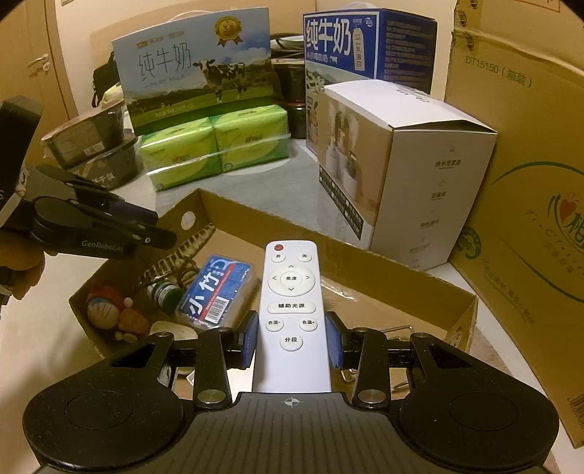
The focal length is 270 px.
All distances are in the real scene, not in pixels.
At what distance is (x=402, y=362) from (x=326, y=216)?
25.2 centimetres

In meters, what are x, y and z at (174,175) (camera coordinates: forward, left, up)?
(0.431, 0.203, 0.133)

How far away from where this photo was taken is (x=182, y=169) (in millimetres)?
430

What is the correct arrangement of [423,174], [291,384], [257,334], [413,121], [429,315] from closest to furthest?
[291,384], [257,334], [413,121], [423,174], [429,315]

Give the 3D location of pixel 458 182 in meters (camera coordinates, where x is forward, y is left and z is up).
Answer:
(0.210, -0.153, 0.064)

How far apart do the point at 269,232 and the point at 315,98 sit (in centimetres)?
27.5

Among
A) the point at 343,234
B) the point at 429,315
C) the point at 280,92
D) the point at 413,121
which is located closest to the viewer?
the point at 413,121

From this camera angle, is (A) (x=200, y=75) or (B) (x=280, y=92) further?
(B) (x=280, y=92)

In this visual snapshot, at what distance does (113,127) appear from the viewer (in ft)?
1.351

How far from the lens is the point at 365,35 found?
0.235 m

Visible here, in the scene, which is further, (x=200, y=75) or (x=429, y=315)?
(x=200, y=75)

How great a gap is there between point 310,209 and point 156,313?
24.6 cm

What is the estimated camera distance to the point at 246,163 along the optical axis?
1.550 ft

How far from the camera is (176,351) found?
0.274ft

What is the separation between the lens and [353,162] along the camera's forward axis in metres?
0.219

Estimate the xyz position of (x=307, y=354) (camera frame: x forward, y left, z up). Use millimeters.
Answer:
(122, -8, -48)

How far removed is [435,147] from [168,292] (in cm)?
27.8

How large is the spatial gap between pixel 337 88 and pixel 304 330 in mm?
225

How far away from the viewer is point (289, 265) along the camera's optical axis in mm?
168

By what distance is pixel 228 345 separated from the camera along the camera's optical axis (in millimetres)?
95

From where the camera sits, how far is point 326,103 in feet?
0.772

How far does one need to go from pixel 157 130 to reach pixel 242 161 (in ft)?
0.569

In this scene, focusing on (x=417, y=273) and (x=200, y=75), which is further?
(x=200, y=75)
